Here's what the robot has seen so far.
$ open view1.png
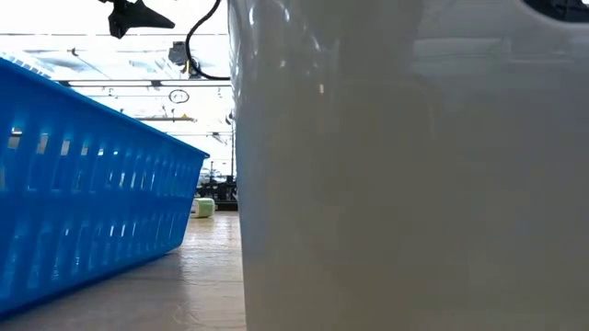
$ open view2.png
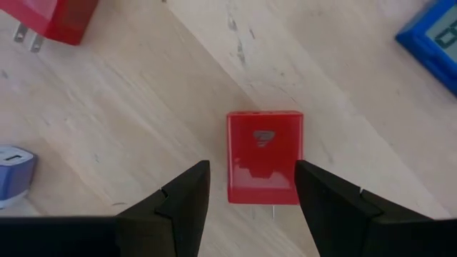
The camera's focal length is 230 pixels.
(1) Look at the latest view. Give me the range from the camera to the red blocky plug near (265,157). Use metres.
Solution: 0.135 meters
